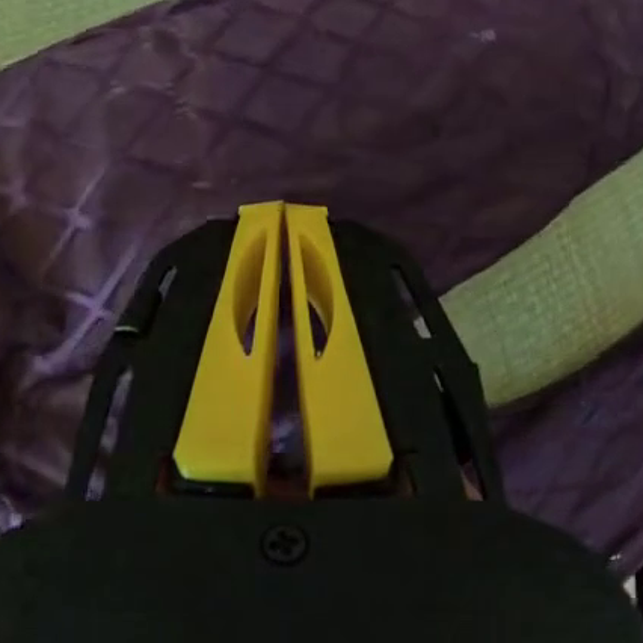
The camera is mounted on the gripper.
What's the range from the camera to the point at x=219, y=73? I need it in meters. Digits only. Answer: 0.237
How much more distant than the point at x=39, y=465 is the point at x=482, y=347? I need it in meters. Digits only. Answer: 0.087
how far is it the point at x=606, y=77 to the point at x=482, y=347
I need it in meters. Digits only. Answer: 0.279
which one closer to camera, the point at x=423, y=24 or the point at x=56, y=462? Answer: point at x=56, y=462
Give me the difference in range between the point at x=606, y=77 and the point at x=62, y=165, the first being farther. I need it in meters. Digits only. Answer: 0.084
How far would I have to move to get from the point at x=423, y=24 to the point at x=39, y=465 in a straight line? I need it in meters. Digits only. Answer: 0.402
